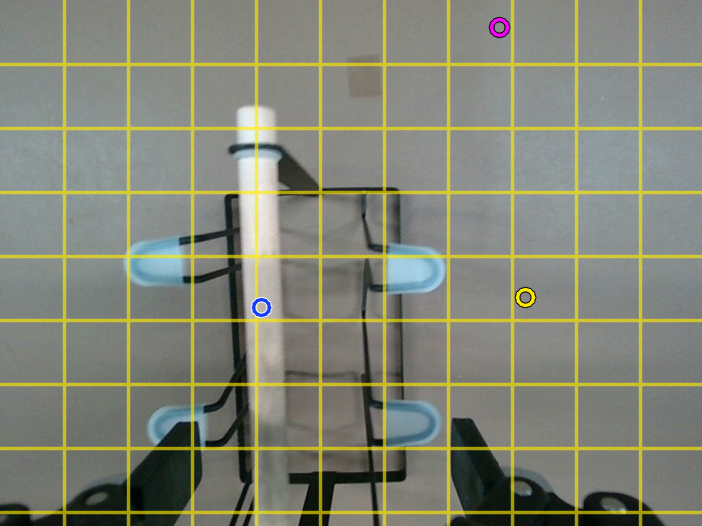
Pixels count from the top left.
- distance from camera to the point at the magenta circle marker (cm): 30.7
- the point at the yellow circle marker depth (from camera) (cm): 32.3
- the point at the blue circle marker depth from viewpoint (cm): 15.5
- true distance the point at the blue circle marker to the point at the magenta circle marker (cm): 28.0
